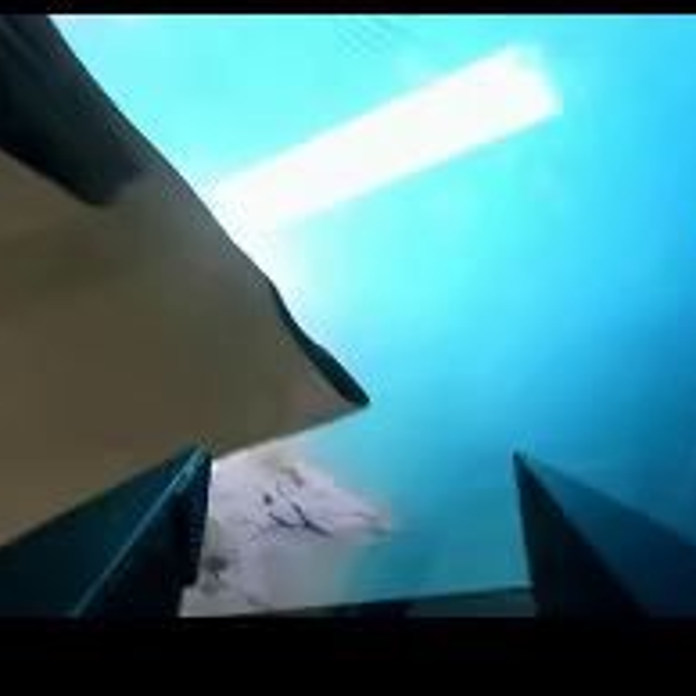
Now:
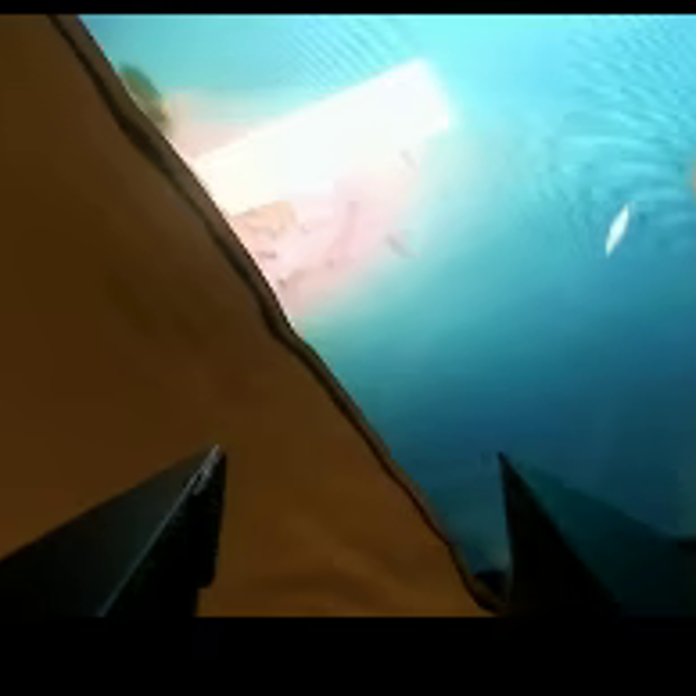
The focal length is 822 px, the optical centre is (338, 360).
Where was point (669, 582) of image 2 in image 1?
on the gripper
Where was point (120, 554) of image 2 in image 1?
on the gripper
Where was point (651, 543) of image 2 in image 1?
on the gripper
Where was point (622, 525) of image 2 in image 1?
on the gripper
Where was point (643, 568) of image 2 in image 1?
on the gripper
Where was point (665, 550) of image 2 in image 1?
on the gripper
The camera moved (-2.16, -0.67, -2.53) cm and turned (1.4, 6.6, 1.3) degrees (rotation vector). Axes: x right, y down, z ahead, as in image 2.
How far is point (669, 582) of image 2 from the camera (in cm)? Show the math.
Match in image 1: it moves with the camera, so can't triangulate
Depth ≈ 10.8 cm
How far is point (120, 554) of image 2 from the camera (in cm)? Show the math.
Match in image 1: it moves with the camera, so can't triangulate
Depth ≈ 11.5 cm
